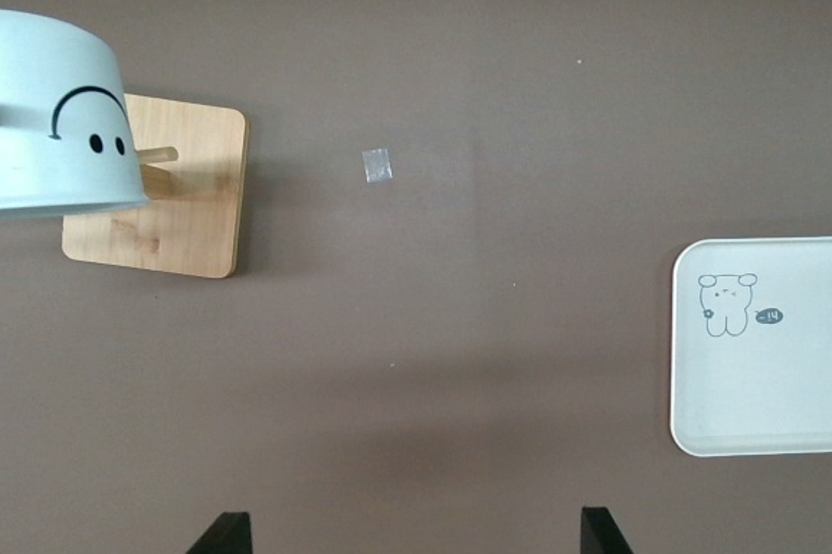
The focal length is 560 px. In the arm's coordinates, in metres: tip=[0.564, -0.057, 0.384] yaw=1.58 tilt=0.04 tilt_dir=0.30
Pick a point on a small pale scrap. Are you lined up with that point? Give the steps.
Small pale scrap: pixel (376, 167)
Spot straight below the gripper: (441, 326)
Offset right in the image ≈ -0.059 m
Offset up in the image ≈ 0.155 m
Image right, in the arm's axes = (cos(yaw), sin(yaw)) = (cos(1.58), sin(1.58)) = (-0.009, 1.000)
Image up, in the arm's axes = (-sin(yaw), cos(yaw)) = (-1.000, -0.009)
Move = offset right × image right + offset up × image up = -0.059 × (-0.009, 1.000) + 0.155 × (-1.000, -0.009) = (-0.154, -0.060) m
Target = tip + move = (0.564, -0.057) + (-0.154, -0.060) = (0.410, -0.117) m
Distance to move = √((-0.154)² + (-0.060)²) = 0.165 m
Lined up (within 0.02 m)? 0.165 ≥ 0.02, so no
